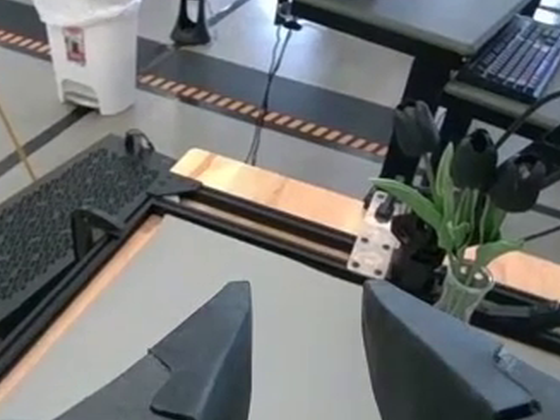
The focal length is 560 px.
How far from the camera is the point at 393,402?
9.4 cm

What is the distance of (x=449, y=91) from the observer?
3.572ft

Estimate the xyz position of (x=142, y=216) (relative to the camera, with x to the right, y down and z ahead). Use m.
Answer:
(-0.187, 0.010, 0.748)

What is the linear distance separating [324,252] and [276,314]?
0.126 m

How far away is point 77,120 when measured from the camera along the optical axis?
8.038ft

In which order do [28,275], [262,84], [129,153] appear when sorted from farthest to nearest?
[262,84] → [129,153] → [28,275]

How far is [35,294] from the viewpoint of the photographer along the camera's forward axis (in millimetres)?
969

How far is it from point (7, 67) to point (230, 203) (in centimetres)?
244.3

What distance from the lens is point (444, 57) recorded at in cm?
108.5

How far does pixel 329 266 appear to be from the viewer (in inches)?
28.27

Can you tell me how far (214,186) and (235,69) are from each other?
2340 millimetres

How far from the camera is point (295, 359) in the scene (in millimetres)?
609

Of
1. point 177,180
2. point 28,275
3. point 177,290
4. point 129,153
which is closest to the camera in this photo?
point 177,290

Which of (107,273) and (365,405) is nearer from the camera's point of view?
(365,405)

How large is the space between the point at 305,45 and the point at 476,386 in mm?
3515

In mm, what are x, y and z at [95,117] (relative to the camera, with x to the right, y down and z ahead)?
(-843, -420, 2493)

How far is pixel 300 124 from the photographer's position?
2.678 metres

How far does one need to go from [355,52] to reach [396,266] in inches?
116.40

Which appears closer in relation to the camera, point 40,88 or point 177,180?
point 177,180

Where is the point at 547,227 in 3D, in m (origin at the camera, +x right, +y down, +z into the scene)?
(1.104, 0.072, 2.336)

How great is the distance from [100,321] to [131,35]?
2.026 meters

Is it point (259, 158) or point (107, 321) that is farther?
point (259, 158)

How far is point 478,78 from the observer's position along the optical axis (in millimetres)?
1076
